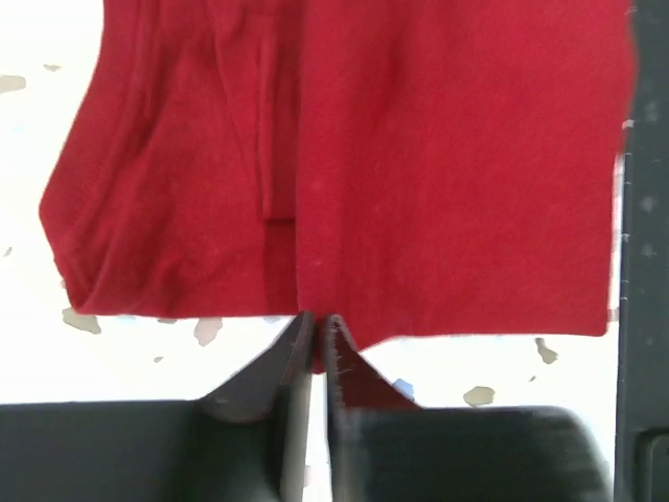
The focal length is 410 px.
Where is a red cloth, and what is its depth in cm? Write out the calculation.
Pixel: (414, 151)
Edges: (53, 174), (612, 174)
Span in pixels = 612 - 53 = 559 px
True span ≈ 26.4 cm
Depth = focal length · true span / span in pixels = 410 · 26.4 / 559 = 19.4 cm
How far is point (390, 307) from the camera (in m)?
0.197
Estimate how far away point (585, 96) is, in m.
0.194
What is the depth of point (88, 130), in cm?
18.0
